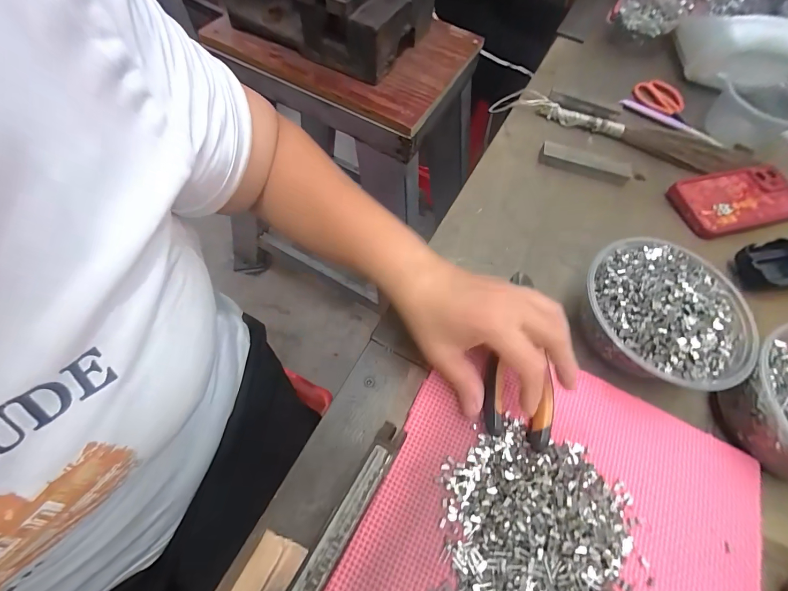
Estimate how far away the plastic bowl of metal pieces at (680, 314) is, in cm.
29.0
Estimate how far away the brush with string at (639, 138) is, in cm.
45.3
